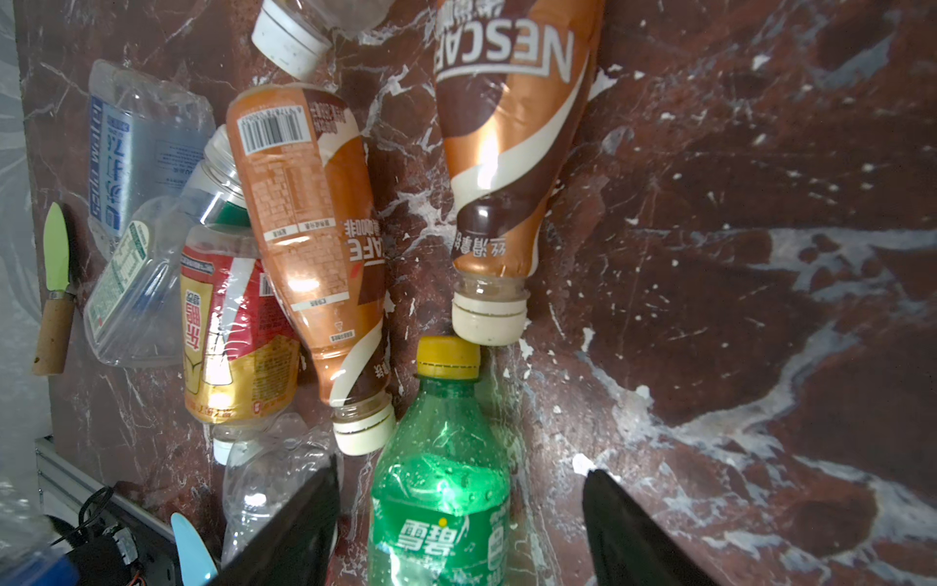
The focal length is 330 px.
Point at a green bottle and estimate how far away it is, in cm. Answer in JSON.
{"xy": [440, 487], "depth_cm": 12.9}
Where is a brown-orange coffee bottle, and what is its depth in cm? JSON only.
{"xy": [501, 152], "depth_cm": 10.9}
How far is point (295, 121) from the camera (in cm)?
13.7
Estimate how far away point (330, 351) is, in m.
0.157
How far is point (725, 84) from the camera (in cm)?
11.9
